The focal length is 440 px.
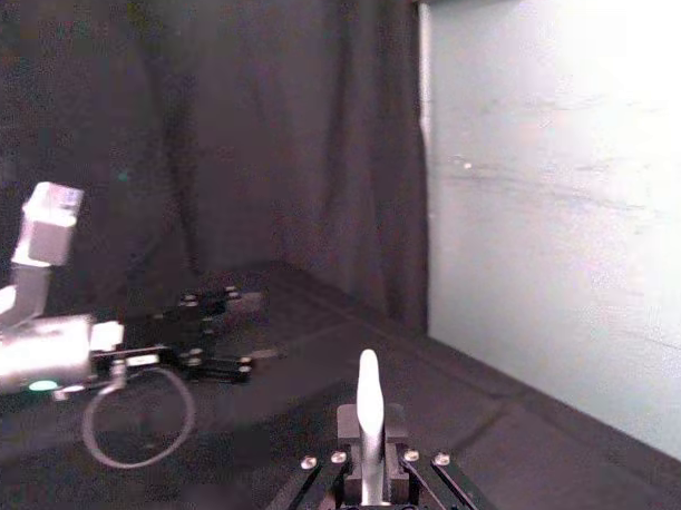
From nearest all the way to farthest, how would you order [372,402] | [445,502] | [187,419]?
[445,502]
[372,402]
[187,419]

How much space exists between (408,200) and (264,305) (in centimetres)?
38.6

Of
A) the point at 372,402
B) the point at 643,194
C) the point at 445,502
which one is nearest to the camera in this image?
the point at 445,502

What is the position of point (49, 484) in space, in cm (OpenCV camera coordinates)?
(-26.8, 21.2, 40.2)

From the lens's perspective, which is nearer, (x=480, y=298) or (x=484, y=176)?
(x=484, y=176)

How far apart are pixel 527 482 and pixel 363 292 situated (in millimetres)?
605

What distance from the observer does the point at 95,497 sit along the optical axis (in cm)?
38.9

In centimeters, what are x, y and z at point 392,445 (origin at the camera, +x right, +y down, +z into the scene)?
(1.6, 5.9, 13.5)

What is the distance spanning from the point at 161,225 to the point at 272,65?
13.40 inches

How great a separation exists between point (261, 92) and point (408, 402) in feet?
1.88

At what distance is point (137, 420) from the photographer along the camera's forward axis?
0.47m

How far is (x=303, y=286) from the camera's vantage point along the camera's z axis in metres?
0.74

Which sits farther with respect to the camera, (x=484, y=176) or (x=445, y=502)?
(x=484, y=176)

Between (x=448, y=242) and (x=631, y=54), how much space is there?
0.45m

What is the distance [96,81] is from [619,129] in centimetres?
75.8

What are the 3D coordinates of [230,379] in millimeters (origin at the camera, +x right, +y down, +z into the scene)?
(-96, 108, 382)

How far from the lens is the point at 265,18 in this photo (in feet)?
2.39

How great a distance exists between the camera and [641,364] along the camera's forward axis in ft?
2.20

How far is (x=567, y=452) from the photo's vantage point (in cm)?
40.6

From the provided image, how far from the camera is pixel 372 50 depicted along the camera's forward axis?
79.4 centimetres

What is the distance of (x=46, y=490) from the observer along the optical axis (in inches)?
15.62

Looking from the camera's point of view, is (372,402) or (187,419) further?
(187,419)

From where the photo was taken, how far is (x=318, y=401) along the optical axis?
19.75 inches
